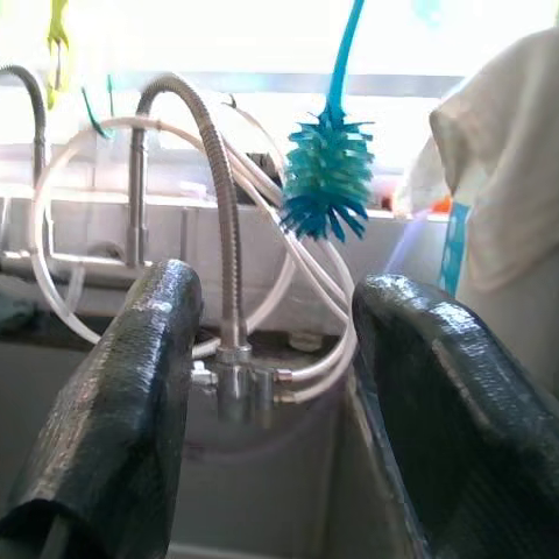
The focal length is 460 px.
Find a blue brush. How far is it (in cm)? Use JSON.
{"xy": [327, 171], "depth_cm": 29.6}
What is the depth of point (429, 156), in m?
0.389
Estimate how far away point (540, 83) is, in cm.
27.8
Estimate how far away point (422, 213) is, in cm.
41.7
